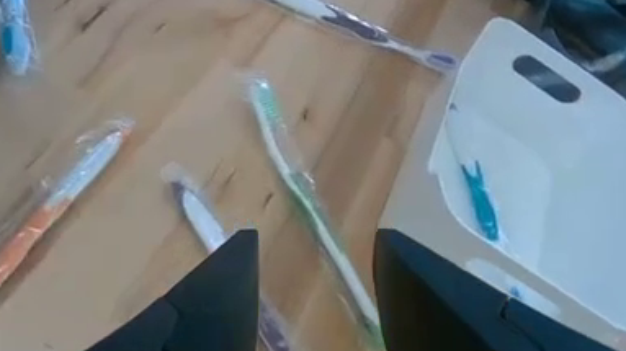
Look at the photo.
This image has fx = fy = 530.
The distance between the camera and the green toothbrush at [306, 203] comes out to 0.334 metres.
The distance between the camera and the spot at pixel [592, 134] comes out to 0.414 metres.
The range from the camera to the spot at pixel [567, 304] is 0.285 metres.
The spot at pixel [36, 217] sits 0.262 metres from the camera.
